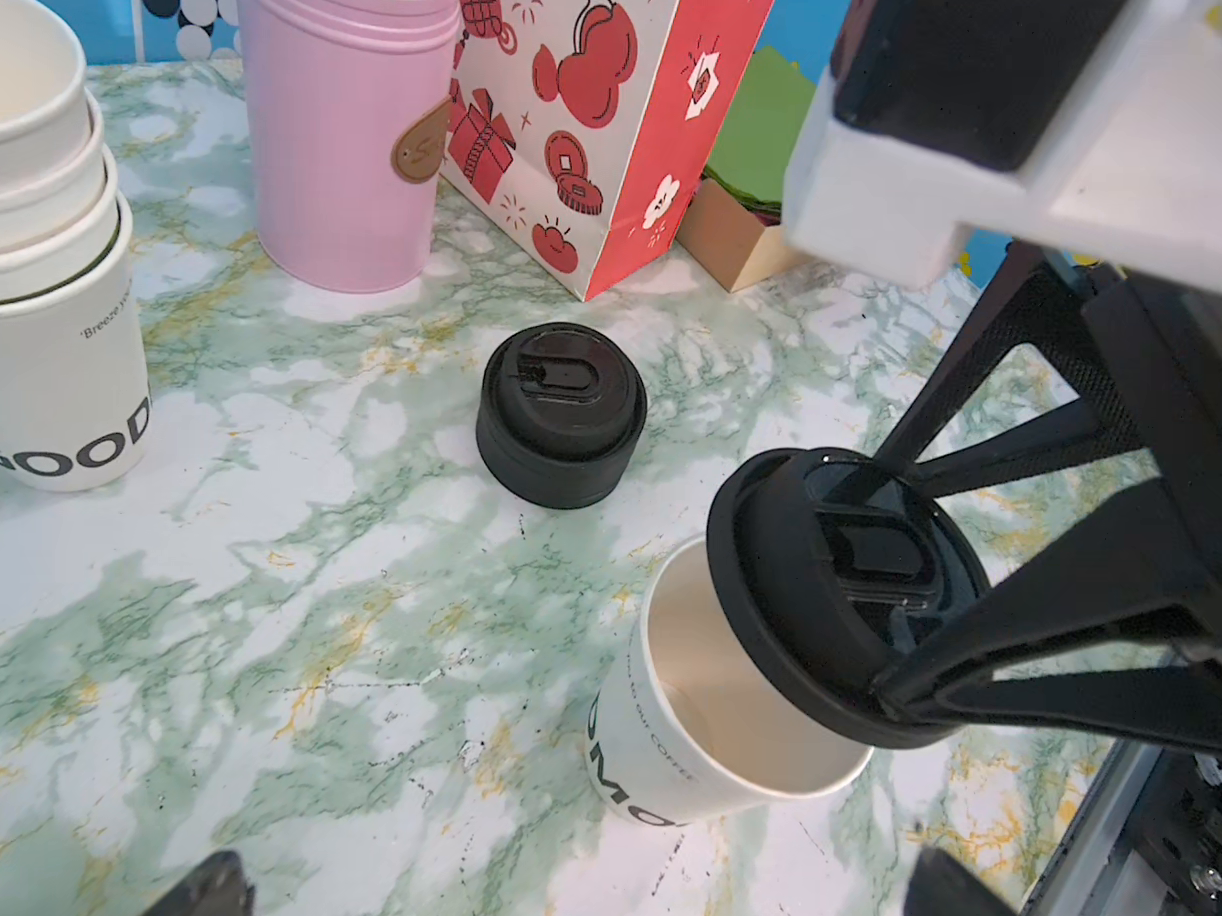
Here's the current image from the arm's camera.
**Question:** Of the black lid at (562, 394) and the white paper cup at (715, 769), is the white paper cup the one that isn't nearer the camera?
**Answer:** no

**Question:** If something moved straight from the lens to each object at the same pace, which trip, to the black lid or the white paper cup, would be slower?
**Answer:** the black lid

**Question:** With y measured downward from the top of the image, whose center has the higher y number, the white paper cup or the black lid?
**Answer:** the white paper cup

